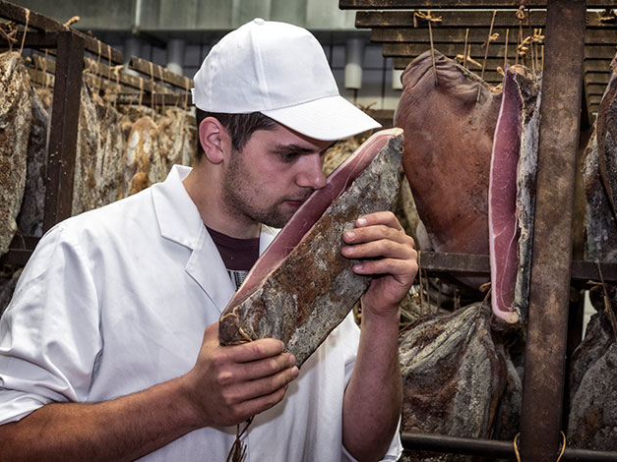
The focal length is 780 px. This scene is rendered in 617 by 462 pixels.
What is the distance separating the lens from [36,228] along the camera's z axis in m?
4.08

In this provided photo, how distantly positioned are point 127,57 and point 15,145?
649 cm

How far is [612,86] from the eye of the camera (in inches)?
105

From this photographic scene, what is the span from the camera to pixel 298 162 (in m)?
2.07

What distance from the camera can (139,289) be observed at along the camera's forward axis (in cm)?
206

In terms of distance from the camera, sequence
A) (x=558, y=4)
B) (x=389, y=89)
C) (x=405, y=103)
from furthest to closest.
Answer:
(x=389, y=89) > (x=405, y=103) > (x=558, y=4)

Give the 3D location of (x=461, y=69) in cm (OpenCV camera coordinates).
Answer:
(64, -68, 327)

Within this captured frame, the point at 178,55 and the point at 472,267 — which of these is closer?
the point at 472,267

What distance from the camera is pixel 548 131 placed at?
2.55 meters

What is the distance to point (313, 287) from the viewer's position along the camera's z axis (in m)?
1.92

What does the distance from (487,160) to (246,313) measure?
1797mm

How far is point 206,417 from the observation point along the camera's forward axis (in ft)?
5.75

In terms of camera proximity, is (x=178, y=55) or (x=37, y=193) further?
(x=178, y=55)

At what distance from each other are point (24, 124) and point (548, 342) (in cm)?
260

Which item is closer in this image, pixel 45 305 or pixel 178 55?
pixel 45 305

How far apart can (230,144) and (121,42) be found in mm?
8416

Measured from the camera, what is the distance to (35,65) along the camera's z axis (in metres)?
5.36

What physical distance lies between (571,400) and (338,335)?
1263mm

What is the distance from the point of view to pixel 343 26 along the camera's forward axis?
865 cm

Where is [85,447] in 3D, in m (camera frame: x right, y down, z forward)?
(-0.52, 0.51, 1.82)

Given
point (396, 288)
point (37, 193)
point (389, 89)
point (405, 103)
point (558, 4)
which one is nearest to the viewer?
point (396, 288)

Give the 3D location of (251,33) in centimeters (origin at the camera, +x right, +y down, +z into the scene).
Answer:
(-15, -53, 209)

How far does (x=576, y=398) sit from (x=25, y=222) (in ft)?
9.23
